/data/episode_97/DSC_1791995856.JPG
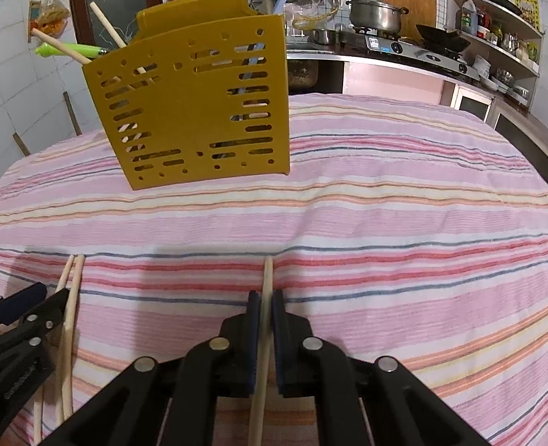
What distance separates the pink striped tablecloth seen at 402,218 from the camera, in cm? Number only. 15.8
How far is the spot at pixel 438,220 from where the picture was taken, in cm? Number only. 15.6
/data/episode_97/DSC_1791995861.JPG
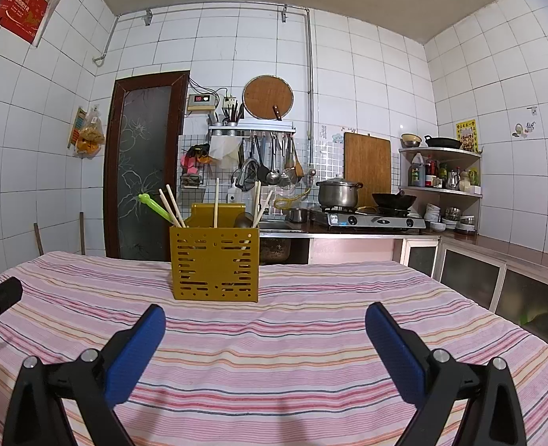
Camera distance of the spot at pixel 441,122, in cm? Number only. 180.7
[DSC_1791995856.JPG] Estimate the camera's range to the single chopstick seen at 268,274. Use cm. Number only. 13.2
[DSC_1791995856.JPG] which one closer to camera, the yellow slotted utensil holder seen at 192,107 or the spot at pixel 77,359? spot at pixel 77,359
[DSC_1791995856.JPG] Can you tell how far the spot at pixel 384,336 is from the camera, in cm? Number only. 10.7
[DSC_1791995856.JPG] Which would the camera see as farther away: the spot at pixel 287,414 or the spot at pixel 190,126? spot at pixel 190,126
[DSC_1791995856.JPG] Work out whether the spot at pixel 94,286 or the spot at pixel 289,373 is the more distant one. spot at pixel 94,286
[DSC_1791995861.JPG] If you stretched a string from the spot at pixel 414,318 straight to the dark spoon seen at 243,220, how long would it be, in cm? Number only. 35.3
